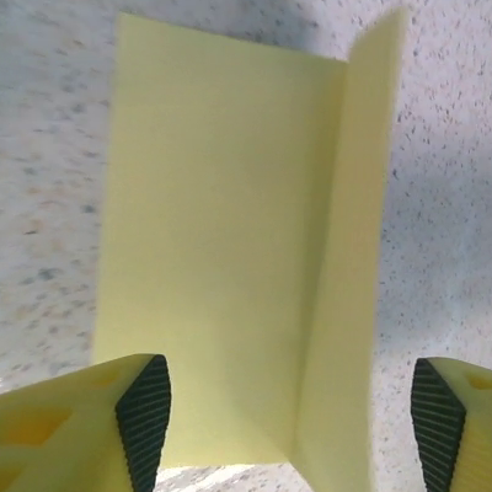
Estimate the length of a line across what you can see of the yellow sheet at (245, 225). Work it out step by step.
Physical size ≈ 20.4 cm
Opposite edges: (230, 463), (257, 44)
Size in the image = √((257 − 230)² + (463 − 44)²) = 420 px
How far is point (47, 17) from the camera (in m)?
0.148
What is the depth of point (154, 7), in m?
0.169
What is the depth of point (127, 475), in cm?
7.5
